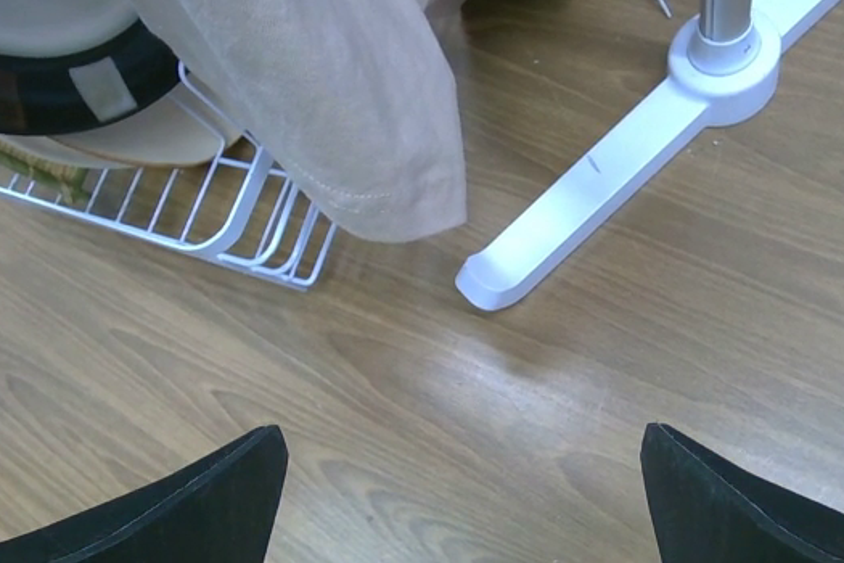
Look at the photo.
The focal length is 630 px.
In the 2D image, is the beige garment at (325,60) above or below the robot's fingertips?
Above.
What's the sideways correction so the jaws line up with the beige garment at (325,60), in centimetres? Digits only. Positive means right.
-3.7
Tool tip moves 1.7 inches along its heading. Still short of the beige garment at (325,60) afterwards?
Yes.
